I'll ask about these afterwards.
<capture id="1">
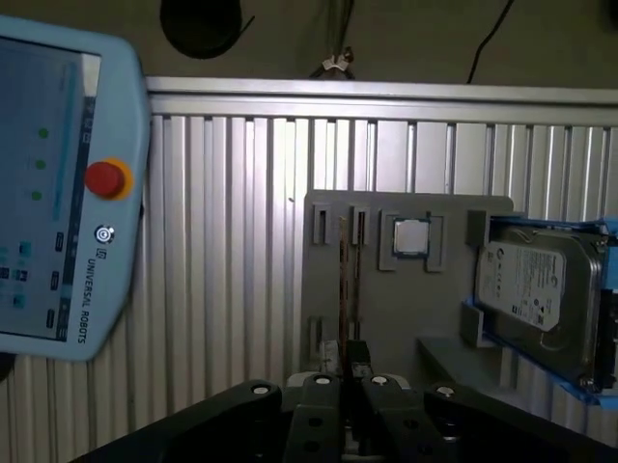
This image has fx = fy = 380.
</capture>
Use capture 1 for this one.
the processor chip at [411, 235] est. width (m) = 0.033
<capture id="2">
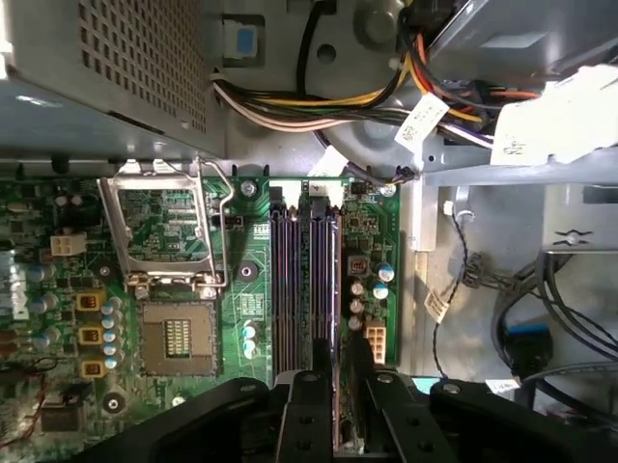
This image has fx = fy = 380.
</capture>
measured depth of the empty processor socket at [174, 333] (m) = 0.205
